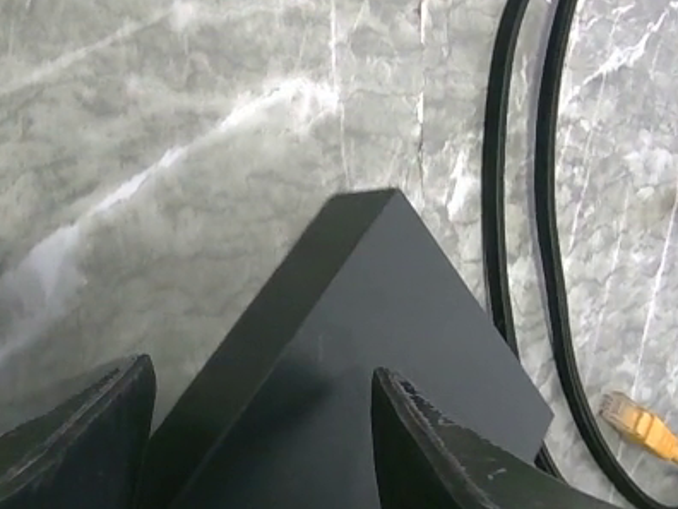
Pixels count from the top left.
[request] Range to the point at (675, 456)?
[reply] About 29.6 centimetres
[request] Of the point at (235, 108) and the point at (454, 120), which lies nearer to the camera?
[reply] The point at (235, 108)
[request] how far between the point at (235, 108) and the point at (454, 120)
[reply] About 8.3 centimetres
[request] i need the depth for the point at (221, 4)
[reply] About 16.5 centimetres
